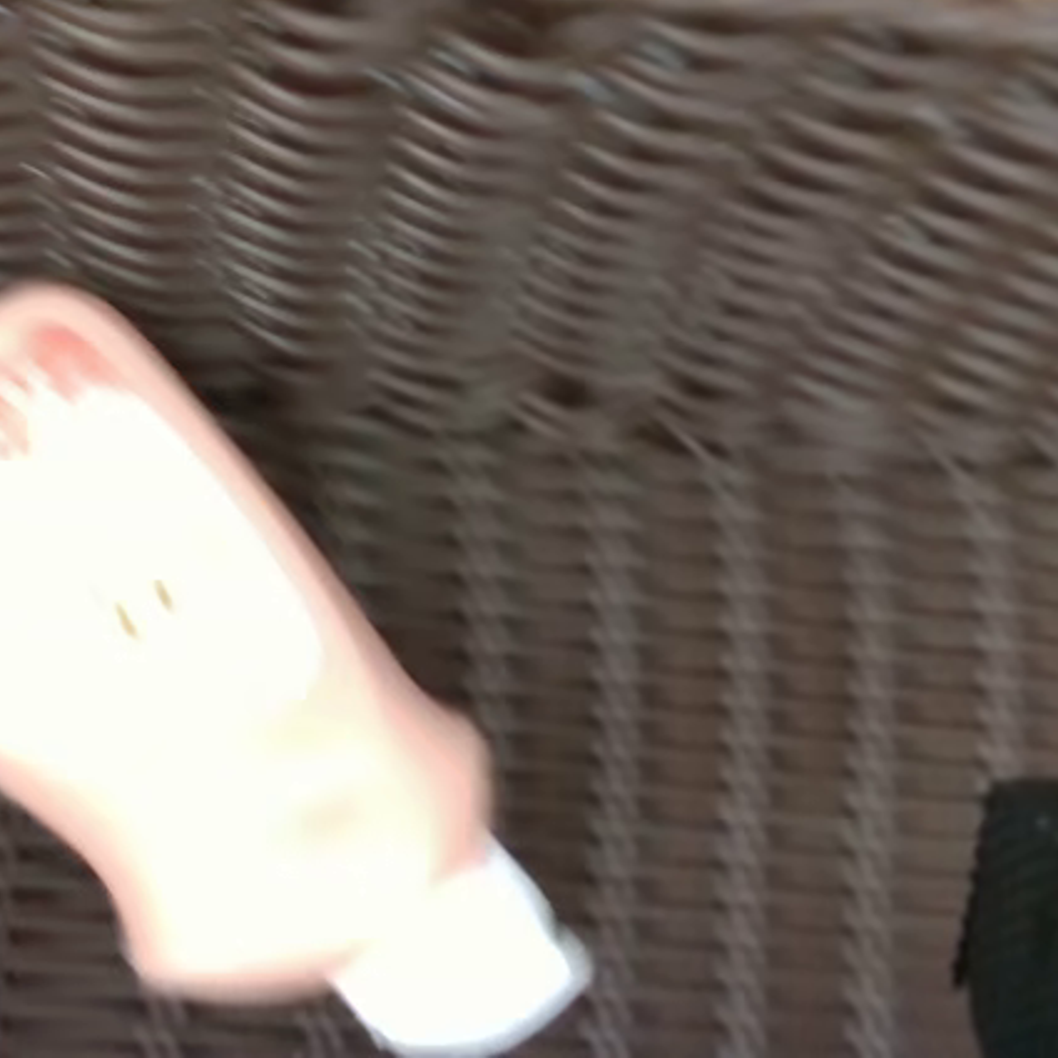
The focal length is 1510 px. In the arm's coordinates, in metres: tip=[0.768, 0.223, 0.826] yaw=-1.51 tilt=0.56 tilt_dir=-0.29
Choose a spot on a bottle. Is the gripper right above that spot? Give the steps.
Bottle: pixel (23, 536)
Going straight down, the gripper lands at: (350, 774)
Offset right in the image ≈ -0.040 m
Offset up in the image ≈ 0.031 m
Image right, in the arm's axes = (cos(yaw), sin(yaw)) = (cos(-1.51), sin(-1.51)) = (0.061, -0.998)
Image up, in the arm's axes = (-sin(yaw), cos(yaw)) = (0.998, 0.061)
Move = offset right × image right + offset up × image up = -0.040 × (0.061, -0.998) + 0.031 × (0.998, 0.061) = (0.028, 0.042) m
New position = tip + move = (0.768, 0.223) + (0.028, 0.042) = (0.796, 0.265) m
Length of the move = √(0.028² + 0.042²) = 0.050 m
Lined up (within 0.02 m)? 0.050 ≥ 0.02, so no
